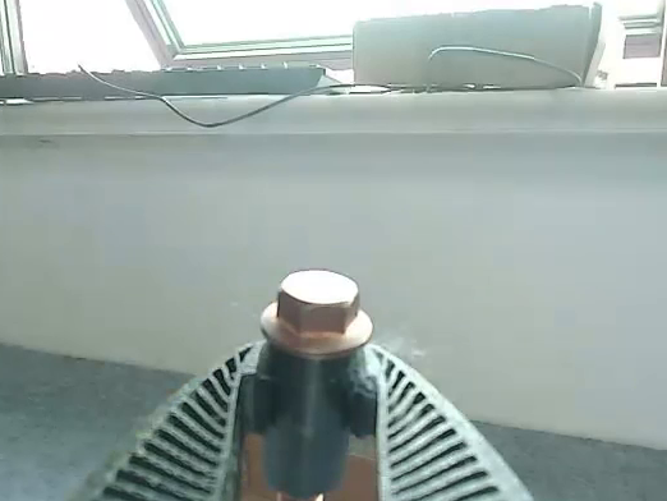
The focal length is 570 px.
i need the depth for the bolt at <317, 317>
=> About 111 millimeters.
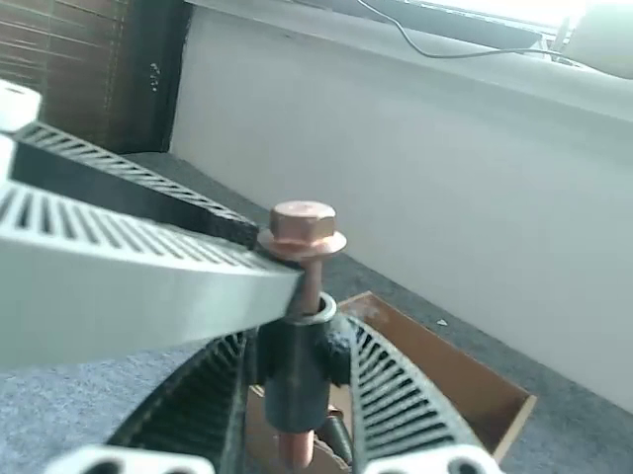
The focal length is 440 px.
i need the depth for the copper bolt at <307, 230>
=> About 101 millimeters.
